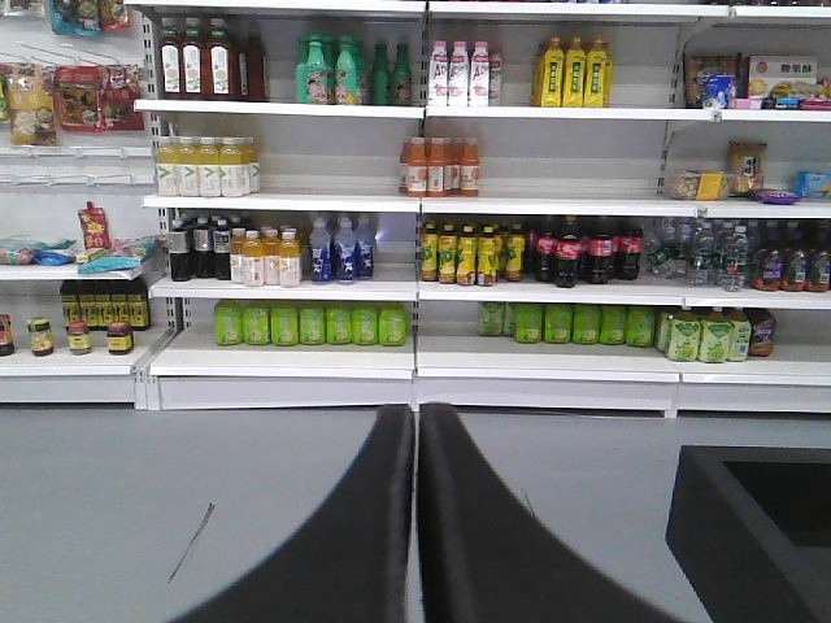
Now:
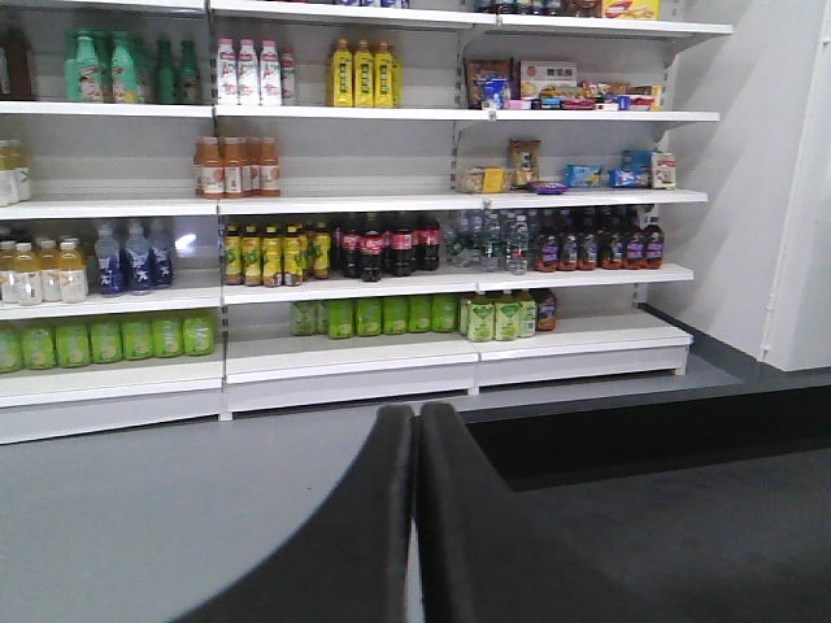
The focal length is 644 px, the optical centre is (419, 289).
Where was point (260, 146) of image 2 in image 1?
[463, 146]
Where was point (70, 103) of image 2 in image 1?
[298, 104]
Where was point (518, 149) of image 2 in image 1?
[740, 153]
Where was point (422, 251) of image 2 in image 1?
[621, 258]
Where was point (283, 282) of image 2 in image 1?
[476, 281]
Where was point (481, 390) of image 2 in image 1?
[679, 413]
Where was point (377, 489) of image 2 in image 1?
on the gripper
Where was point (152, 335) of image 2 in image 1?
[351, 323]
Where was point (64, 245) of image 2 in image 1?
[285, 235]
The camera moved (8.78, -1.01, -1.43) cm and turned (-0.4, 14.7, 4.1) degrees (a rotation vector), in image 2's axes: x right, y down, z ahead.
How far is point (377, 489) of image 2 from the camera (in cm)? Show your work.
Same point in image 1: it moves with the camera, so can't triangulate
Depth ≈ 8.6 cm
